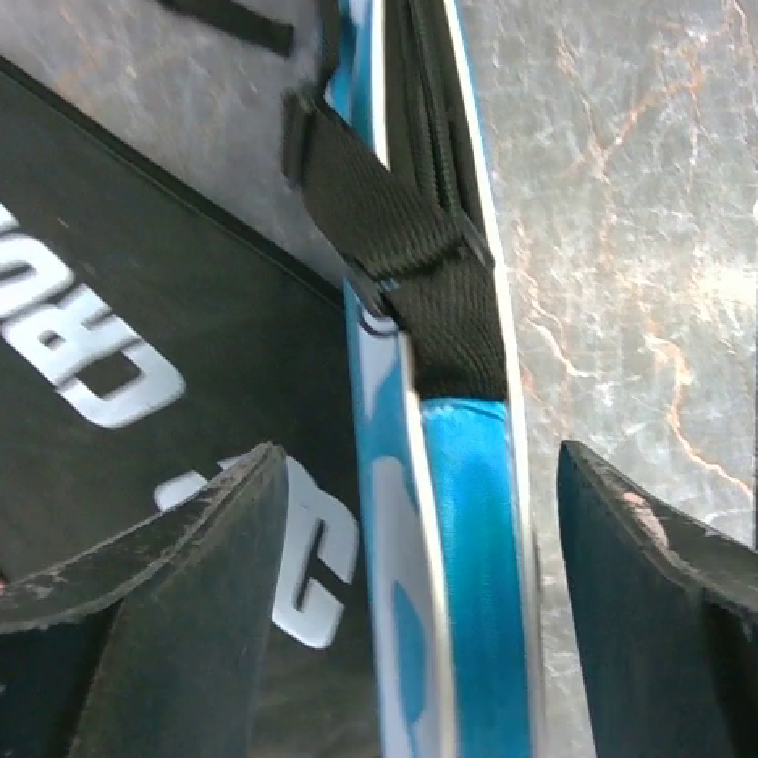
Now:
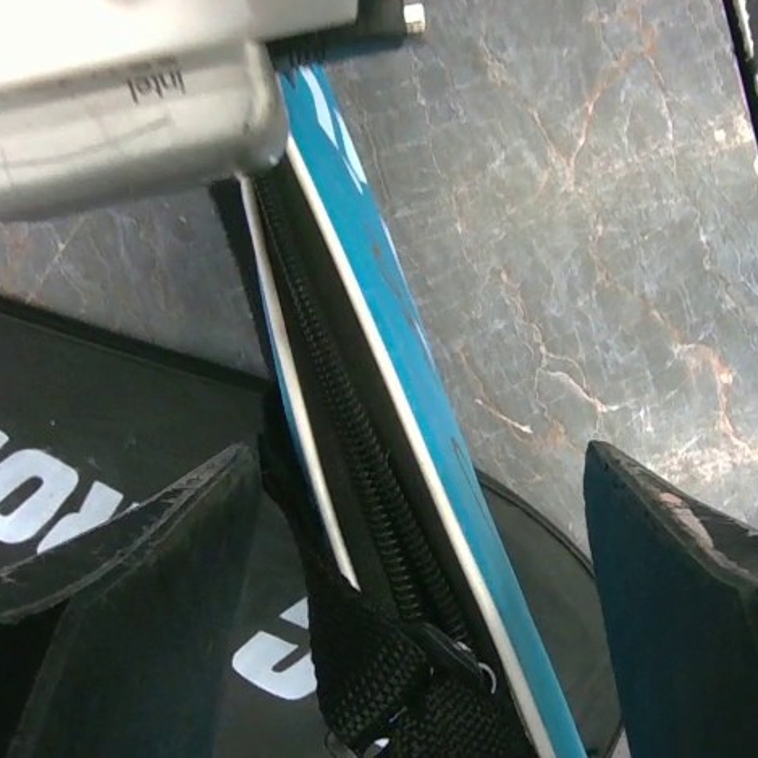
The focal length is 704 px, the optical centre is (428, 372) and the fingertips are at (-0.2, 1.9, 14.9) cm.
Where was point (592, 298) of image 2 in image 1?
[590, 273]
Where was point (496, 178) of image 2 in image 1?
[538, 146]
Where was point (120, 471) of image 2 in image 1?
[113, 285]
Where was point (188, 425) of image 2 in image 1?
[192, 261]
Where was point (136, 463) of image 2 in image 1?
[132, 284]
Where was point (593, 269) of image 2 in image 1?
[599, 248]
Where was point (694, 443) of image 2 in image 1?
[642, 427]
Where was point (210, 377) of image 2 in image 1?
[230, 229]
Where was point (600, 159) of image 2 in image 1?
[630, 160]
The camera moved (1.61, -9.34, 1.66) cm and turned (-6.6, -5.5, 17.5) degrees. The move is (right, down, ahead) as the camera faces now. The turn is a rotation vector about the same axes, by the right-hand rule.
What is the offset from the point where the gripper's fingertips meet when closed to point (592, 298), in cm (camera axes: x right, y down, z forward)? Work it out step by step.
Match in image 1: (590, 273)
Lens distortion: small
Corrected for the turn = (590, 273) rotated by (6.6, 5.5, -17.5) degrees = (615, 128)
Parallax in y = 128 - 298 = -170 px
Pixels from centre = 128 - 372 = -244 px
Depth = (focal length * move down - pixels from centre * move ahead) / parallax = (704 * (-9.34) - (-244) * 1.66) / (-170) = (-6575.36 - (-405.04)) / (-170) = -6170.32 / (-170) = 36.3 cm
Right of the camera = (x - centre x) * depth / focal length = (592 - 428) * 36.3 / 704 = 8.5 cm
Down from the camera = (y - centre y) * depth / focal length = (298 - 372) * 36.3 / 704 = -3.8 cm
Offset = (right, down, depth) - fingertips = (8.5, -3.8, 36.3) - (-0.2, 1.9, 14.9) = (8.7, -5.7, 21.4) cm
Would the fingertips close on that exact spot? no
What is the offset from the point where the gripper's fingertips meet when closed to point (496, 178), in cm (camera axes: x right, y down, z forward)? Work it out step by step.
Match in image 1: (538, 146)
Lens distortion: small
Corrected for the turn = (538, 146) rotated by (6.6, 5.5, -17.5) degrees = (523, 14)
Parallax in y = 14 - 178 = -164 px
Pixels from centre = 14 - 372 = -358 px
Depth = (focal length * move down - pixels from centre * move ahead) / parallax = (704 * (-9.34) - (-358) * 1.66) / (-164) = (-6575.36 - (-594.28)) / (-164) = -5981.08 / (-164) = 36.5 cm
Right of the camera = (x - centre x) * depth / focal length = (496 - 428) * 36.5 / 704 = 3.5 cm
Down from the camera = (y - centre y) * depth / focal length = (178 - 372) * 36.5 / 704 = -10.1 cm
Offset = (right, down, depth) - fingertips = (3.5, -10.1, 36.5) - (-0.2, 1.9, 14.9) = (3.7, -12.0, 21.6) cm
Would the fingertips close on that exact spot? no
